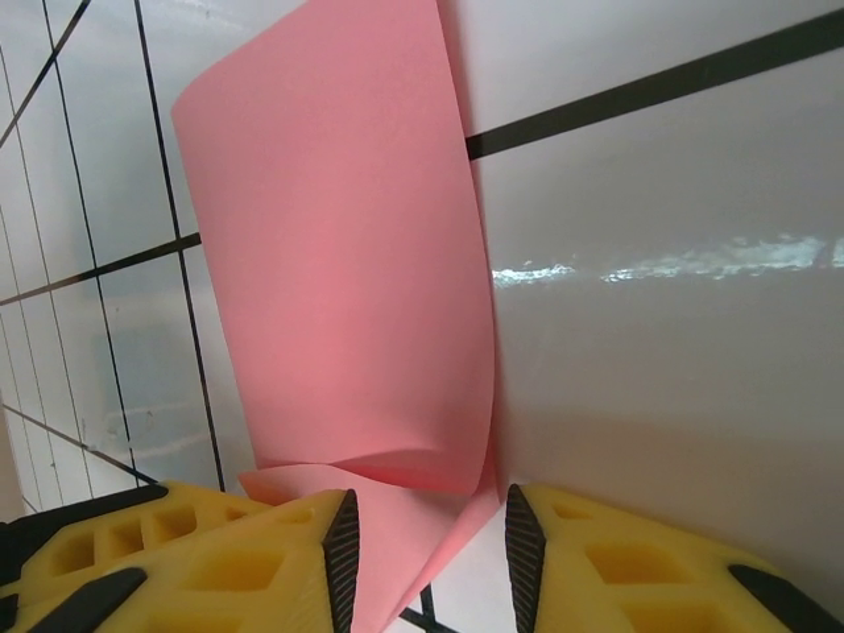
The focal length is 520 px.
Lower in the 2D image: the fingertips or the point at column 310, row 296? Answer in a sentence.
In the 2D image, the fingertips appear lower than the point at column 310, row 296.
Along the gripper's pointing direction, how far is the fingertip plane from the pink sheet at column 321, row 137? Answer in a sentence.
In the pointing direction, the distance still to close between the jaws and the pink sheet at column 321, row 137 is 2.1 in.
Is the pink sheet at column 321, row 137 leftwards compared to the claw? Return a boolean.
true
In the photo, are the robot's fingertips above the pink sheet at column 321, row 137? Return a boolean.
False.
